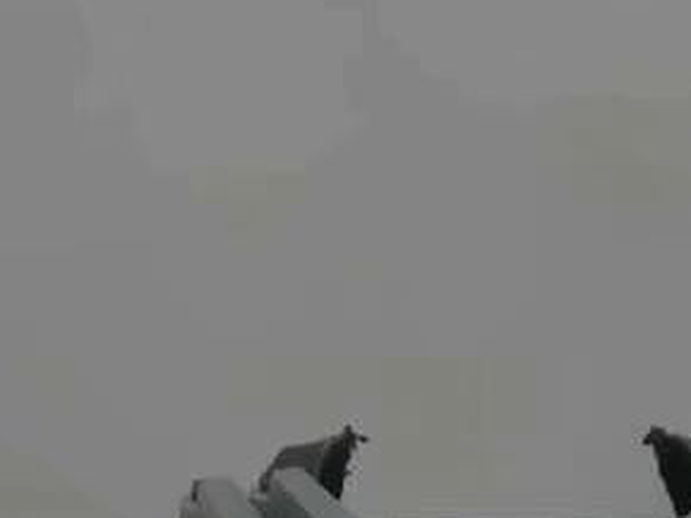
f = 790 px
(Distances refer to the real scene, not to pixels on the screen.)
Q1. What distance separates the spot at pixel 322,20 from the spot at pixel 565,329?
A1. 30 centimetres

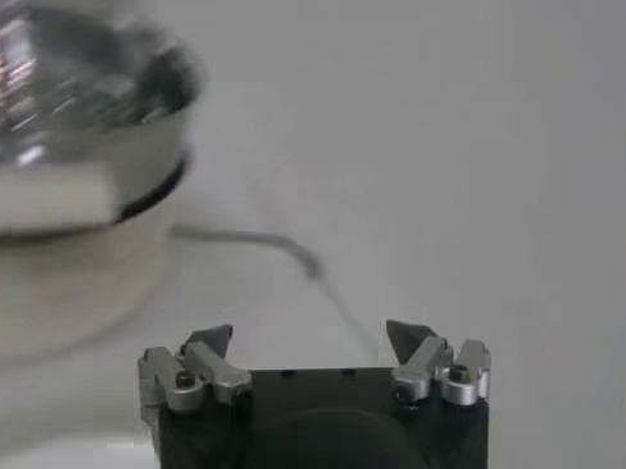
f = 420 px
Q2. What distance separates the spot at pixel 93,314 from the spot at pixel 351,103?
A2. 35 centimetres

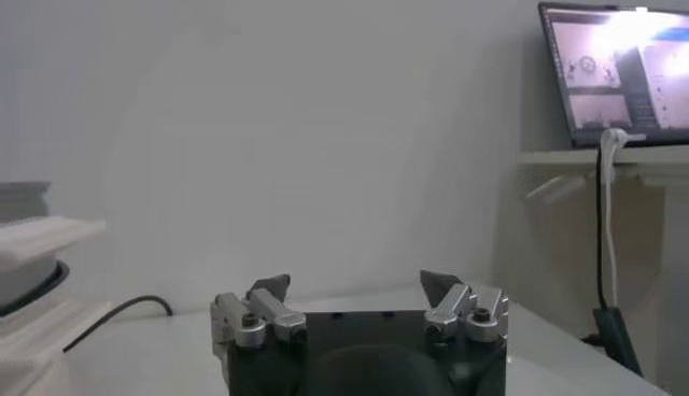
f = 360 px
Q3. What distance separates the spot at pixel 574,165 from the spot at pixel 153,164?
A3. 59 centimetres

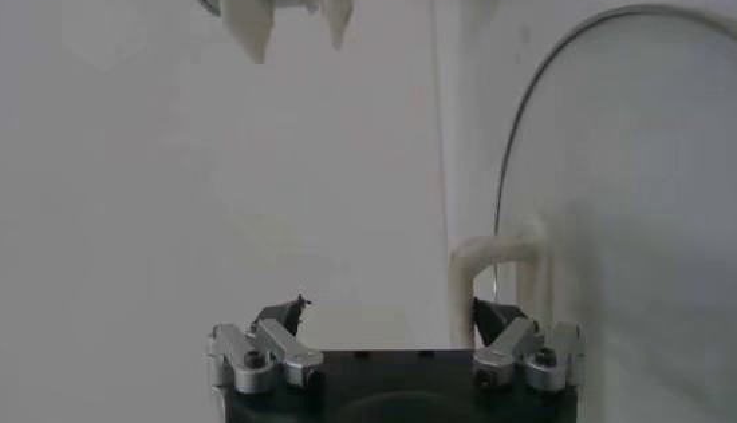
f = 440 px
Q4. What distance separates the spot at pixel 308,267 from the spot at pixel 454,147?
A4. 24 centimetres

